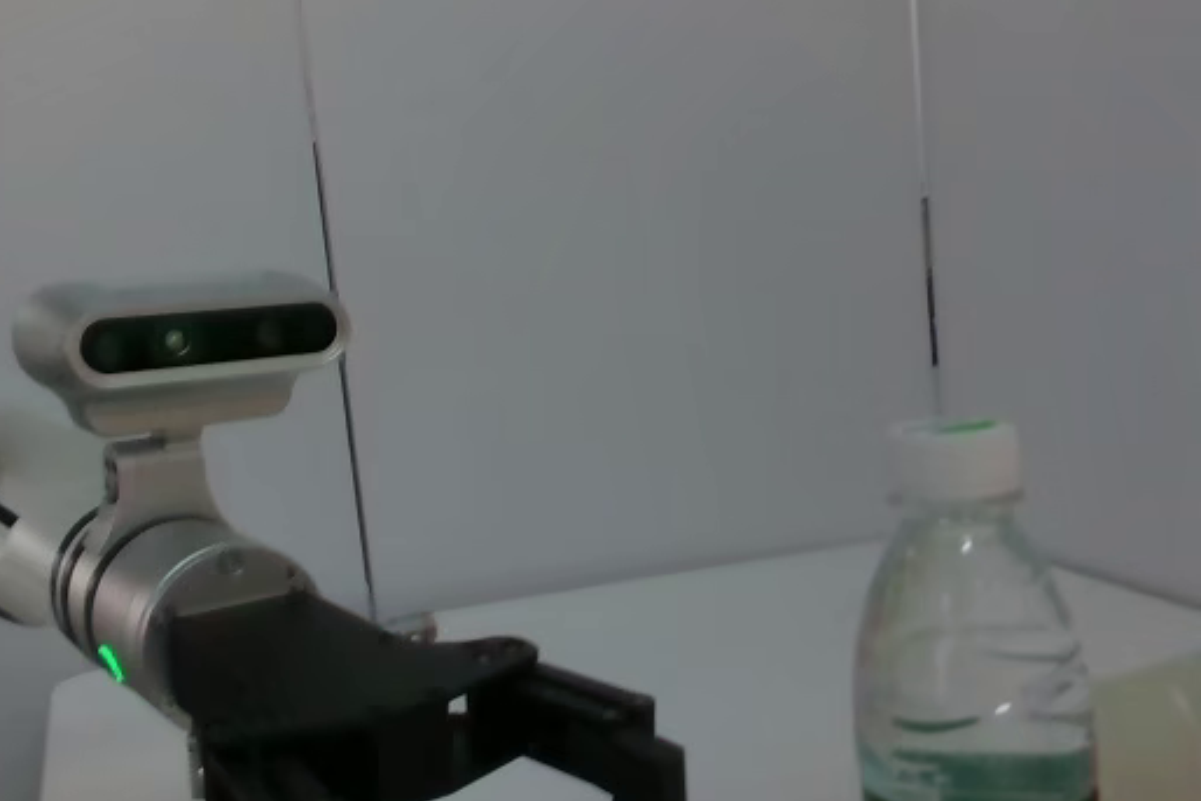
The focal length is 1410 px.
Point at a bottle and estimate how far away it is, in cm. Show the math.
Pixel: (977, 760)
Endpoints: (854, 702), (1092, 689)
Size in the image = √((1092 - 854)² + (702 - 689)²) = 238 px
True size ≈ 5.9 cm
Depth = focal length · true size / size in the image = 1410 · 5.9 / 238 = 35.0 cm
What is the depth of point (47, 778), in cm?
66.5
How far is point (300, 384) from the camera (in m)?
0.860
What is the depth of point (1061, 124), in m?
0.811
